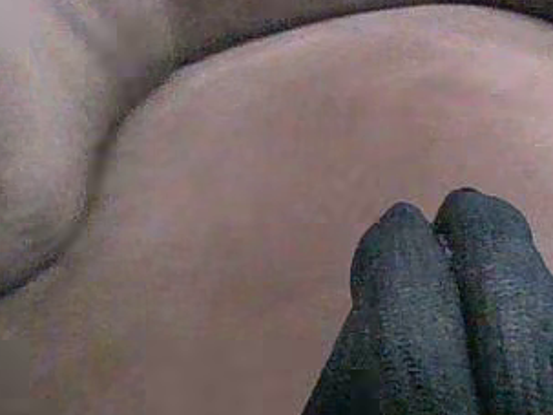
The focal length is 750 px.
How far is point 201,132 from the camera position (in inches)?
25.70

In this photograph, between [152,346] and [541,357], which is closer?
[541,357]

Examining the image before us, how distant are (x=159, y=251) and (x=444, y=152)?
0.784ft

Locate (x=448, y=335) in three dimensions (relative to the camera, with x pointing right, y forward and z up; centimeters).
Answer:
(1.6, 6.7, -1.2)

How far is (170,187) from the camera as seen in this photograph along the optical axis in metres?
0.610

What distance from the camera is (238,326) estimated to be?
512 mm

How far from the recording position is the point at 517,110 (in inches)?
25.11

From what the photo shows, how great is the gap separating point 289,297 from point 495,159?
21.1 centimetres

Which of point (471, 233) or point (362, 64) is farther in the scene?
point (362, 64)

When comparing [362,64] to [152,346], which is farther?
[362,64]

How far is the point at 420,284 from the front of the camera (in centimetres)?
7.4

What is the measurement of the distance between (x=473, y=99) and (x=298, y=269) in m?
0.244

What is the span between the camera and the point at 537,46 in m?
0.727

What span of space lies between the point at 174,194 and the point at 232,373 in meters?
0.169

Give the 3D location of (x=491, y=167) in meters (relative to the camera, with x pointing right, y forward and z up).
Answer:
(0.176, 0.584, 0.032)

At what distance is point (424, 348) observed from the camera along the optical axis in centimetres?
6.5

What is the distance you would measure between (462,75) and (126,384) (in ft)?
1.326

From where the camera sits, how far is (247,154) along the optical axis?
62.0cm

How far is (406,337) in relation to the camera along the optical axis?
0.066 metres

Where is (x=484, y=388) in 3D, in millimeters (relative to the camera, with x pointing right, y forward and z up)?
(18, 62, -16)

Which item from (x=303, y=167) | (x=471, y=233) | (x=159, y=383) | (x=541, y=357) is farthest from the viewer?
(x=303, y=167)

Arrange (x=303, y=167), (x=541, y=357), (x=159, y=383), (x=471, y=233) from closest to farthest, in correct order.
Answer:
(x=541, y=357) → (x=471, y=233) → (x=159, y=383) → (x=303, y=167)
